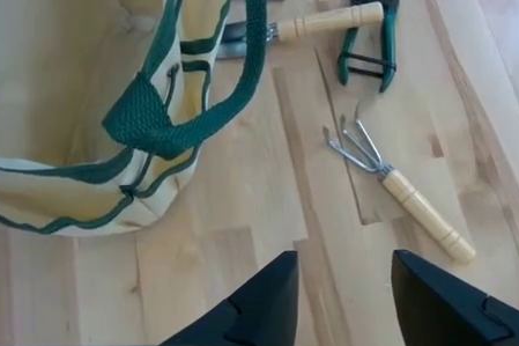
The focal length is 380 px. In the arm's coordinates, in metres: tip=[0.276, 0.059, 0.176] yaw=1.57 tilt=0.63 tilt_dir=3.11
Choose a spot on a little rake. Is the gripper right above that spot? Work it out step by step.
Little rake: pixel (394, 185)
Where the gripper would land: (324, 294)
Offset right in the image ~ 0.057 m
Offset up in the image ~ 0.086 m
Image right, in the arm's axes = (cos(yaw), sin(yaw)) = (cos(1.57), sin(1.57)) = (0.001, 1.000)
Image up, in the arm's axes = (-sin(yaw), cos(yaw)) = (-1.000, 0.001)
Move = offset right * image right + offset up * image up = 0.057 * (0.001, 1.000) + 0.086 * (-1.000, 0.001) = (-0.086, 0.057) m
New position = tip + move = (0.276, 0.059) + (-0.086, 0.057) = (0.190, 0.116) m
Length of the move = sqrt((-0.086)**2 + 0.057**2) = 0.103 m
Lined up (within 0.02 m)? 0.103 >= 0.02, so no
